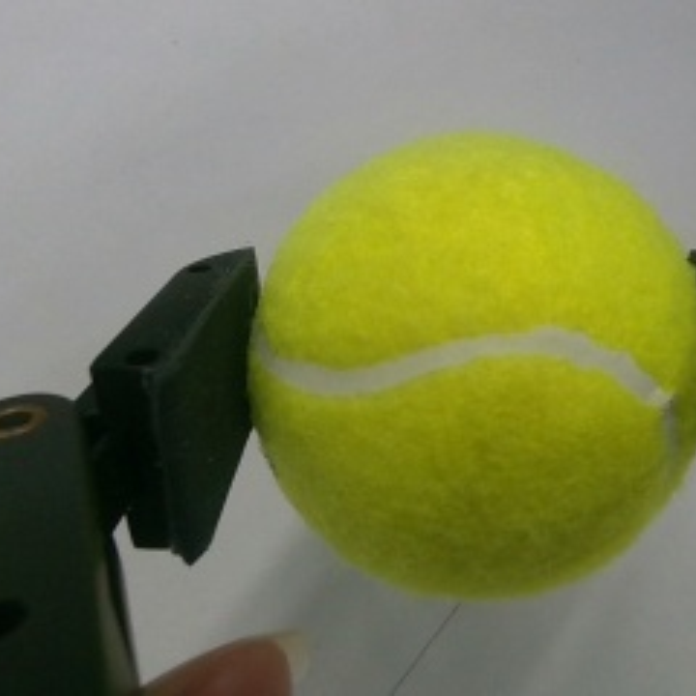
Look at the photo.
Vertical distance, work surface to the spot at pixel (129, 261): 0 cm.
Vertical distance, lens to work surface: 17 cm.
